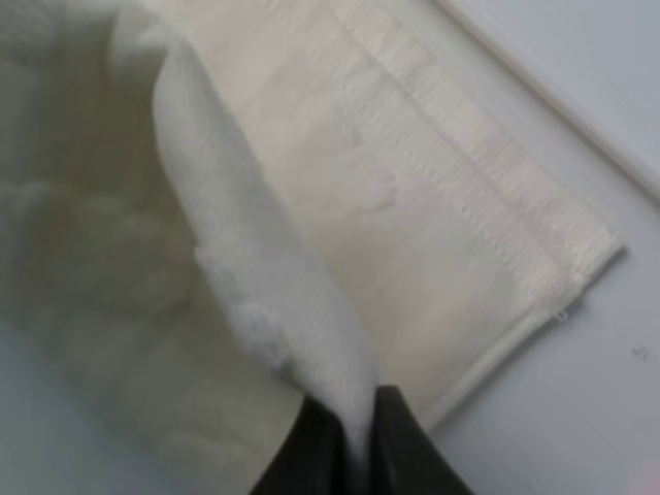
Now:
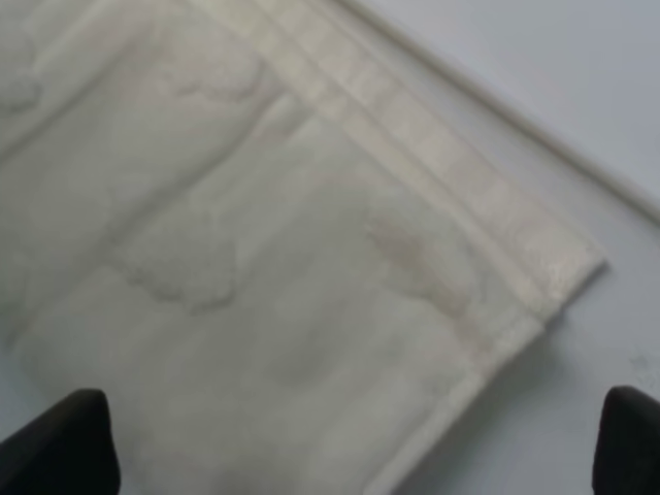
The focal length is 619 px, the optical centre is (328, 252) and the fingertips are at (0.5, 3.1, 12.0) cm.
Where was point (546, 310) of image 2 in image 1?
[568, 294]
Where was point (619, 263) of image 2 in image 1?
[638, 250]
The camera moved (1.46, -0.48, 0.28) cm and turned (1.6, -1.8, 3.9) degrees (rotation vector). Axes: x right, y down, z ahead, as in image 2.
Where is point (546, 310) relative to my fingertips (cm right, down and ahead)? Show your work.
Same point in image 1: (568, 294)
Lens distortion: small
Without the rotation = (568, 294) rotated by (-1.6, 1.8, -3.9) degrees = (594, 295)
Shift in x = 594 − 546 = 48 px
Pixels from centre = 594 − 328 = 266 px
Depth = (focal length × move right − pixels from centre × move ahead) ÷ shift = (619 × 1.46 − 266 × 0.28) ÷ 48 = (903.74 − 74.48) ÷ 48 = 829.26 ÷ 48 = 17.3 cm
Right of the camera = (x − centre x) × depth ÷ focal length = (546 − 328) × 17.3 ÷ 619 = 6.1 cm
Down from the camera = (y − centre y) × depth ÷ focal length = (310 − 252) × 17.3 ÷ 619 = 1.6 cm
Offset = (right, down, depth) − fingertips = (6.1, 1.6, 17.3) − (0.5, 3.1, 12.0) = (5.6, -1.5, 5.3) cm
Would closing now pinch that exact spot? no
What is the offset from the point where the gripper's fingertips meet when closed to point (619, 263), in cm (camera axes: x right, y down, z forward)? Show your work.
Same point in image 1: (638, 250)
Lens distortion: small
Without the rotation = (638, 250) rotated by (-1.6, 1.8, -3.9) degrees = (662, 245)
Shift in x = 662 − 619 = 43 px
Pixels from centre = 662 − 328 = 334 px
Depth = (focal length × move right − pixels from centre × move ahead) ÷ shift = (619 × 1.46 − 334 × 0.28) ÷ 43 = (903.74 − 93.52) ÷ 43 = 810.22 ÷ 43 = 18.8 cm
Right of the camera = (x − centre x) × depth ÷ focal length = (619 − 328) × 18.8 ÷ 619 = 8.8 cm
Down from the camera = (y − centre y) × depth ÷ focal length = (263 − 252) × 18.8 ÷ 619 = 0.3 cm
Offset = (right, down, depth) − fingertips = (8.8, 0.3, 18.8) − (0.5, 3.1, 12.0) = (8.3, -2.8, 6.8) cm
Would closing now pinch that exact spot? no
